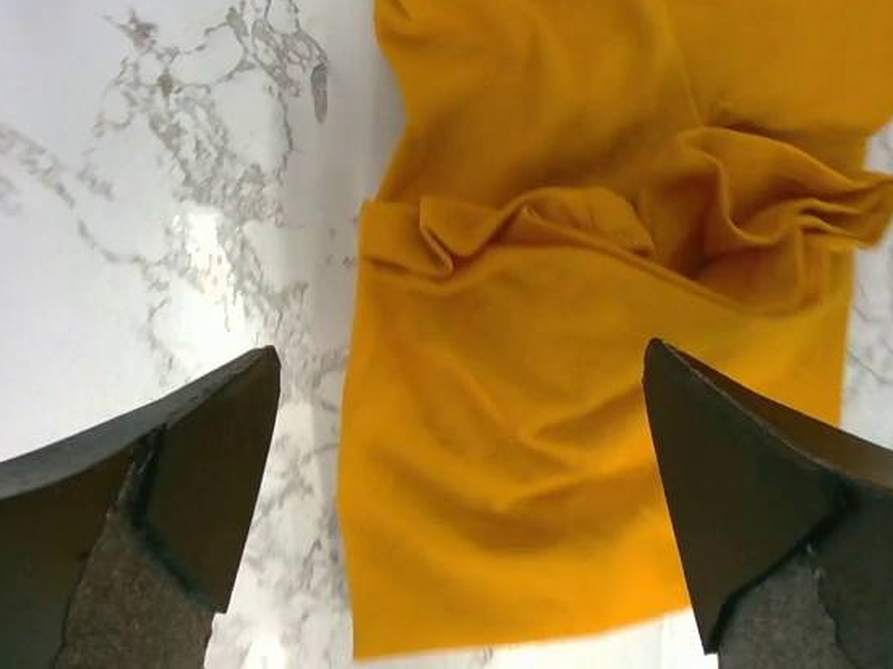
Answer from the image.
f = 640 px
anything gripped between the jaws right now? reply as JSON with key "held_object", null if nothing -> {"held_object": null}
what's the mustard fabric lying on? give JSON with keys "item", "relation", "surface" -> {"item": "mustard fabric", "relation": "on", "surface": "white marble-patterned surface"}
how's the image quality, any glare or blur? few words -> bright, some glare, slightly soft focus
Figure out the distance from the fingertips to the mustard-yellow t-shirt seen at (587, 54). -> It's 0.109m.
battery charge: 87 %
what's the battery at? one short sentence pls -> The battery is at 87 %.
